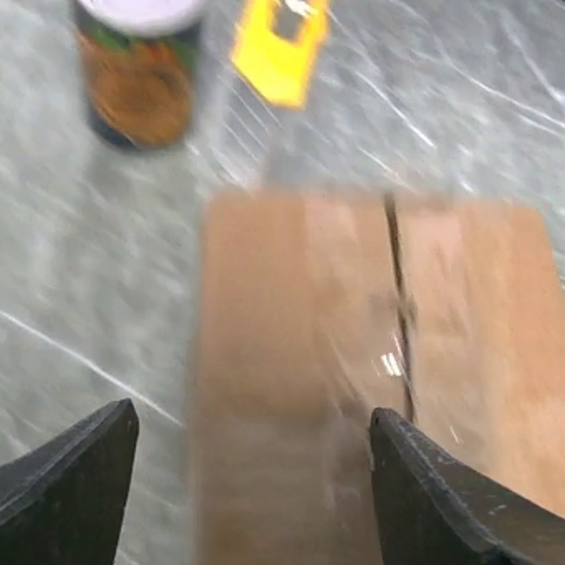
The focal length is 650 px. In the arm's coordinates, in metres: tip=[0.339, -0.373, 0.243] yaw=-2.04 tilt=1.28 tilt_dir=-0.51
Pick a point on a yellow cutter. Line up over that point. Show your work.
Yellow cutter: pixel (275, 65)
Going straight down, the gripper lands at: (248, 426)
Error right in the image ≈ 0.003 m
Error up in the image ≈ 0.106 m
Image right, in the arm's axes = (cos(yaw), sin(yaw)) = (cos(-2.04), sin(-2.04)) = (-0.452, -0.892)
Image up, in the arm's axes = (-sin(yaw), cos(yaw)) = (0.892, -0.452)
Move = error right × image right + error up × image up = 0.003 × (-0.452, -0.892) + 0.106 × (0.892, -0.452) = (0.093, -0.051) m
Target = tip + move = (0.339, -0.373) + (0.093, -0.051) = (0.432, -0.424) m
Length of the move = √(0.093² + (-0.051)²) = 0.106 m
Lined up to begin with (within 0.02 m)? 0.106 ≥ 0.02, so no
